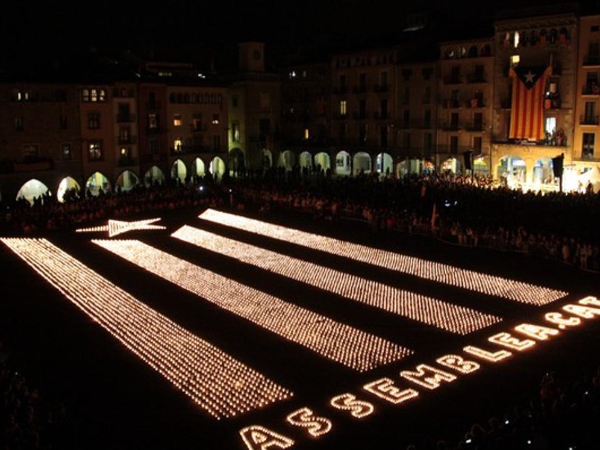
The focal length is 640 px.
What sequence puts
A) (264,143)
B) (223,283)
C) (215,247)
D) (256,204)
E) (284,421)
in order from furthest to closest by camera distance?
(264,143) → (256,204) → (215,247) → (223,283) → (284,421)

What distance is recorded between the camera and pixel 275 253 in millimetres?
32031

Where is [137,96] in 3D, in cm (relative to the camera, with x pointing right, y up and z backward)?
(-1464, 1157, -5837)

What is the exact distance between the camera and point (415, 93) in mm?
61160

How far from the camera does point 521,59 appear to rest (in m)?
51.8

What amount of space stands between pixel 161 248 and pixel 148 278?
594cm

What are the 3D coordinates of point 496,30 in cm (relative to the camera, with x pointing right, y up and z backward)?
(1612, 1599, -5299)

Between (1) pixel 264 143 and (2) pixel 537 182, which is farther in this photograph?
(1) pixel 264 143

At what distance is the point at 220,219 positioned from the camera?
42113 mm

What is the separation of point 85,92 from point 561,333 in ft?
147

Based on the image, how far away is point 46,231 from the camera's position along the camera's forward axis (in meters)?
38.5

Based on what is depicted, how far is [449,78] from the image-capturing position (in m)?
57.6

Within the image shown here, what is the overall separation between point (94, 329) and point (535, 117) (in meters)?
40.4

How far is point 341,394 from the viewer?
16.2 metres

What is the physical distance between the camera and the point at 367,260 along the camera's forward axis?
30053 millimetres

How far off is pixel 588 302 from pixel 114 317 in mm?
16803

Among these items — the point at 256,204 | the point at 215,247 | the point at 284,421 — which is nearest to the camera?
the point at 284,421

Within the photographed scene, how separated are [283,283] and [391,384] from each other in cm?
1051

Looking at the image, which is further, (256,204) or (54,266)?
(256,204)

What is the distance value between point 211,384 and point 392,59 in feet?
169

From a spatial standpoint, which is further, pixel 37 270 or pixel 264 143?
pixel 264 143

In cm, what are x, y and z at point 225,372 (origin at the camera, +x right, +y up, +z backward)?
(-206, -409, -1784)

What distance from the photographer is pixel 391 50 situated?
2467 inches
